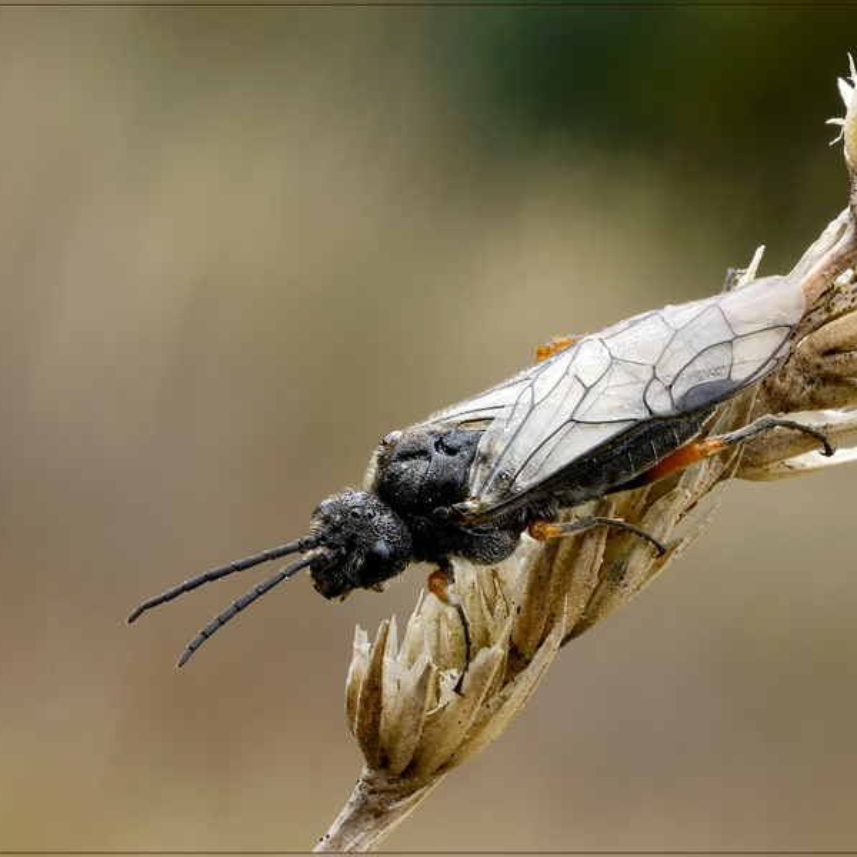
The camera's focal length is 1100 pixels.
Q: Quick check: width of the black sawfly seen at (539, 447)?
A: ~0.3 centimetres.
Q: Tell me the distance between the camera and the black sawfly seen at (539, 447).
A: ~1.9 centimetres.
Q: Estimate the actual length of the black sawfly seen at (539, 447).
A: ~1.3 centimetres.
